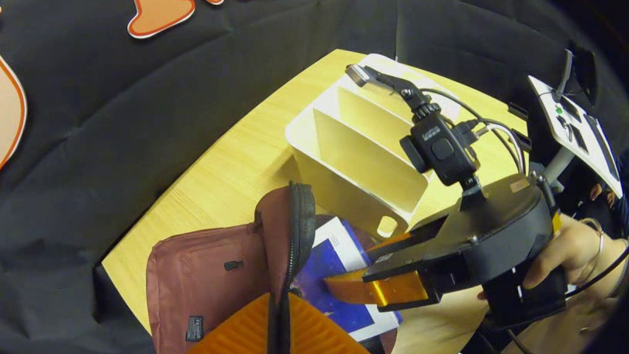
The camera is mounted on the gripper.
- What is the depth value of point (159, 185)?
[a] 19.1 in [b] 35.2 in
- a
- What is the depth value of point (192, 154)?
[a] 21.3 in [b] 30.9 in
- a
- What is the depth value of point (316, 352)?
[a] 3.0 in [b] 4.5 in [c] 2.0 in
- a
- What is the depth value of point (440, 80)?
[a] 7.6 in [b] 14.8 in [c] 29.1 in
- c
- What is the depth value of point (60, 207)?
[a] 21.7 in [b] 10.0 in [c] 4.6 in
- b
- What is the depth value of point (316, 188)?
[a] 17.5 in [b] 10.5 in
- a
